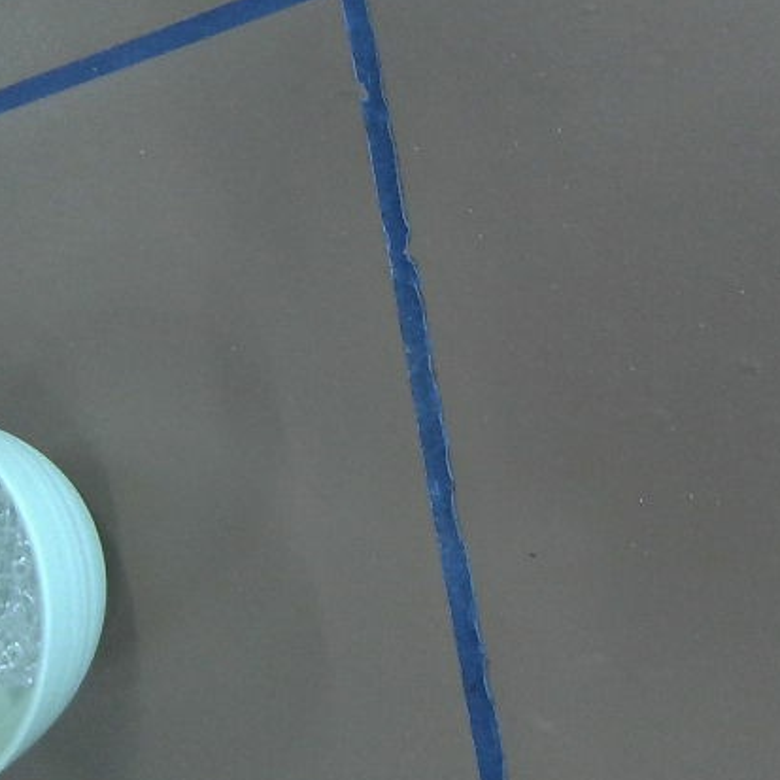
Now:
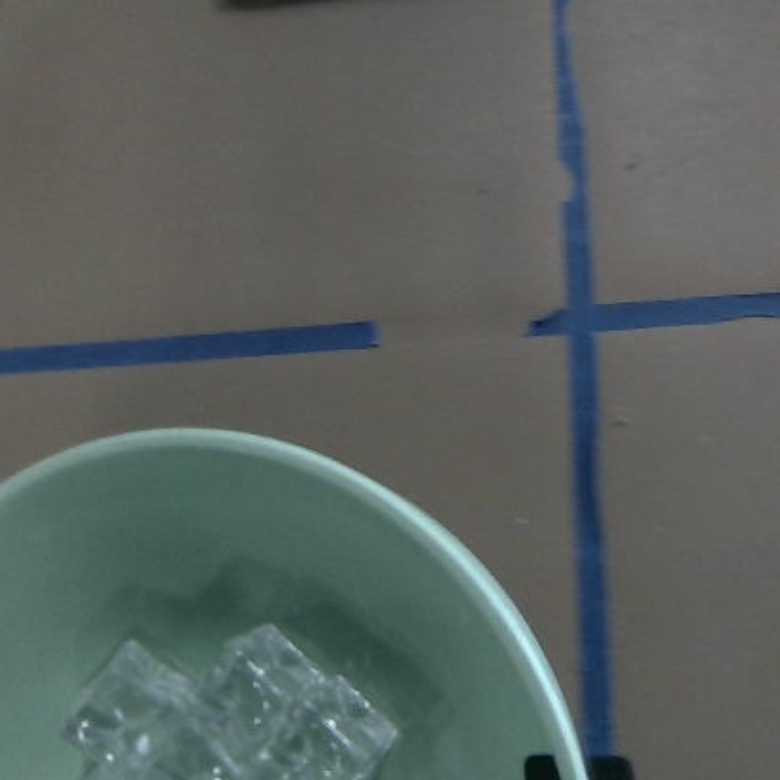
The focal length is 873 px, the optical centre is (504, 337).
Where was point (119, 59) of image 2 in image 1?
out of view
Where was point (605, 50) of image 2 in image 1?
out of view
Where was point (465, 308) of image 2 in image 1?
out of view
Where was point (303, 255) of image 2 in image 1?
out of view
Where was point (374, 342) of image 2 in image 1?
out of view
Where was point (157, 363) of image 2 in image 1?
out of view
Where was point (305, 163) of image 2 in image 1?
out of view
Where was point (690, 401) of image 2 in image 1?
out of view
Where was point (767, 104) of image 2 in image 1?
out of view
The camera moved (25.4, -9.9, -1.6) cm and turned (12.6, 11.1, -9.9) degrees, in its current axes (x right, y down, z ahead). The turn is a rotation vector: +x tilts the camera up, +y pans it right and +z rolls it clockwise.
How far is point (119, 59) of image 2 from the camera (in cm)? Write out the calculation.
Match in image 1: out of view, so can't triangulate
Depth: about 35.9 cm
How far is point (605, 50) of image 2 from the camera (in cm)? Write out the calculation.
Match in image 1: out of view, so can't triangulate
Depth: about 33.8 cm
